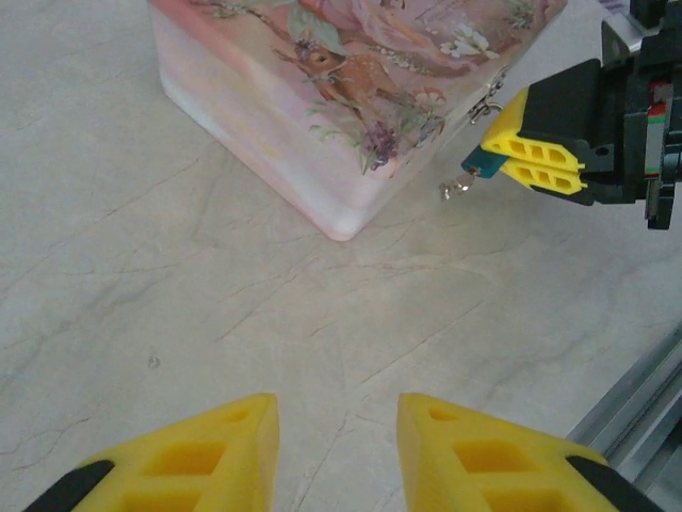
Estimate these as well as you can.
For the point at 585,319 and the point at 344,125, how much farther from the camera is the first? The point at 585,319 sits 92 mm further back.
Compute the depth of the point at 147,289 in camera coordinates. Somewhere near 229 mm.
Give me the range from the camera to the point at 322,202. 243 mm, roughly.
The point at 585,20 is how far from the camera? That's 461 mm.
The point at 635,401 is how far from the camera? The point at 635,401 sits about 268 mm away.
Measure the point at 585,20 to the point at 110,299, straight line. They're about 546 mm apart.
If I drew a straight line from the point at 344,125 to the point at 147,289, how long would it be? I'd say 138 mm.
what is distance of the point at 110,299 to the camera Its depth is about 222 mm.
